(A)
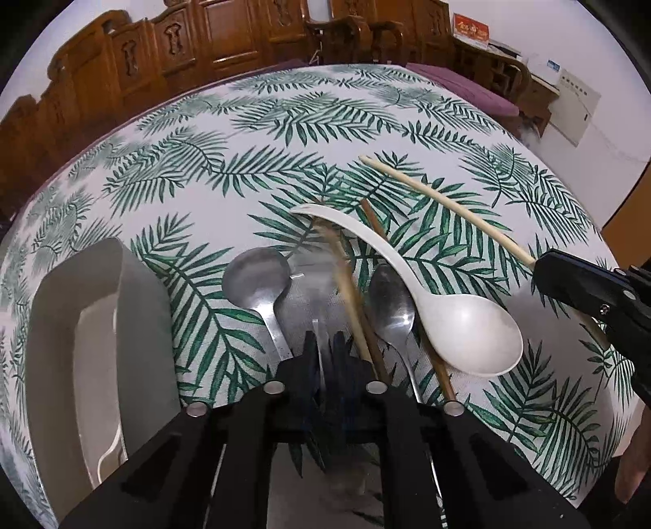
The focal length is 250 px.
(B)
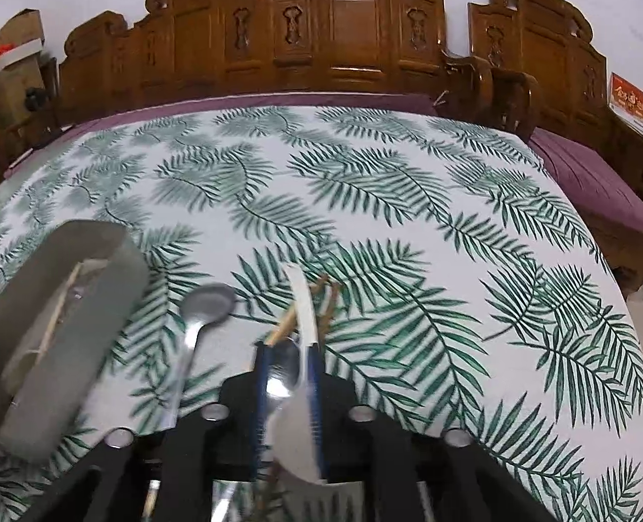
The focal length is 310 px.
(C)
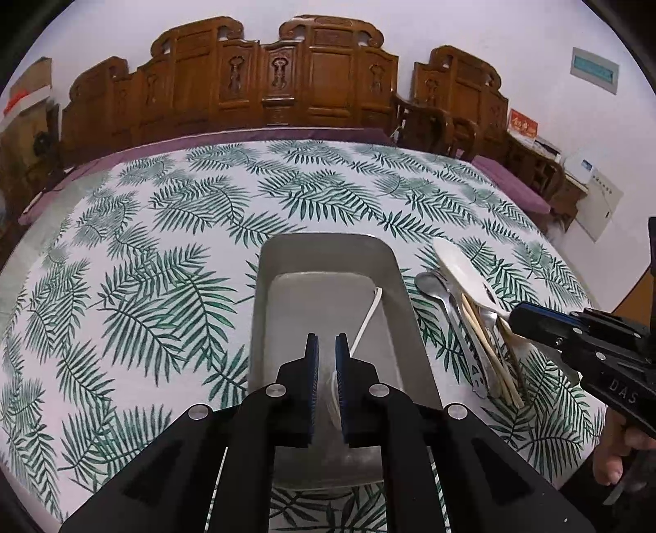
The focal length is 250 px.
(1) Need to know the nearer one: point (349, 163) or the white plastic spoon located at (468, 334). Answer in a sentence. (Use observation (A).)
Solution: Of point (349, 163) and the white plastic spoon located at (468, 334), the one in front from the camera's view is the white plastic spoon located at (468, 334).
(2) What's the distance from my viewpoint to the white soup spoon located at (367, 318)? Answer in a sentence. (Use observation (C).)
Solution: The distance between the lens and the white soup spoon located at (367, 318) is 9.2 inches.
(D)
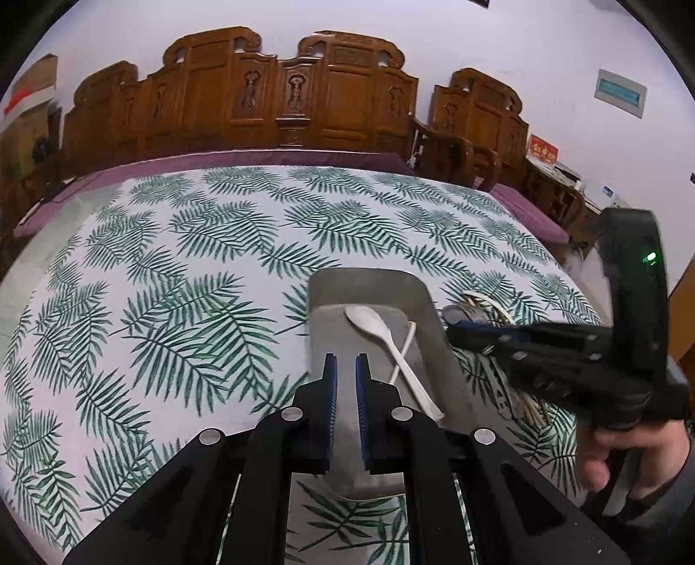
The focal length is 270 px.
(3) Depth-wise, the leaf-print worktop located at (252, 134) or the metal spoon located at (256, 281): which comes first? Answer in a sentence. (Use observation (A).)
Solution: In the comparison between the leaf-print worktop located at (252, 134) and the metal spoon located at (256, 281), the closer to the camera is the metal spoon.
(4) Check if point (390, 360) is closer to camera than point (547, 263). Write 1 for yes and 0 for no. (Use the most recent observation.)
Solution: 1
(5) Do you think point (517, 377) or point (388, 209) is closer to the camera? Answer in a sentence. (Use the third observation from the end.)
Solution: Between point (517, 377) and point (388, 209), the one more in the foreground is point (517, 377).
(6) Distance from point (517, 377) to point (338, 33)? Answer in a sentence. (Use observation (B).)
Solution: The direct distance between point (338, 33) and point (517, 377) works out to 49.3 inches.
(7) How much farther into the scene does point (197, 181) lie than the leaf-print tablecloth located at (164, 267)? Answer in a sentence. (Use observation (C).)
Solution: Taking the leaf-print tablecloth located at (164, 267) as the reference, point (197, 181) is farther away by 5.8 inches.
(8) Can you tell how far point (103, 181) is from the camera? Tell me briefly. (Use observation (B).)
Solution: Looking through the camera, point (103, 181) is about 15.9 inches away.
